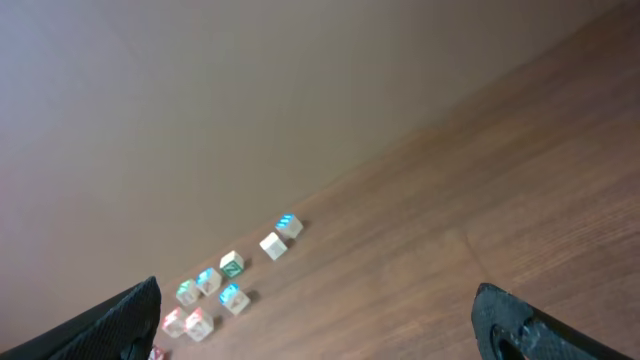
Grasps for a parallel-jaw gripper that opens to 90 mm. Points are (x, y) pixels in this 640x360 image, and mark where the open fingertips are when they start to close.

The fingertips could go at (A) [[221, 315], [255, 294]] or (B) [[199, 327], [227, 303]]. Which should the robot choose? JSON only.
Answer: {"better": "A", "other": "finger_hits_object"}

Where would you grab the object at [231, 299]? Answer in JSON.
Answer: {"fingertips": [[224, 315], [251, 289]]}

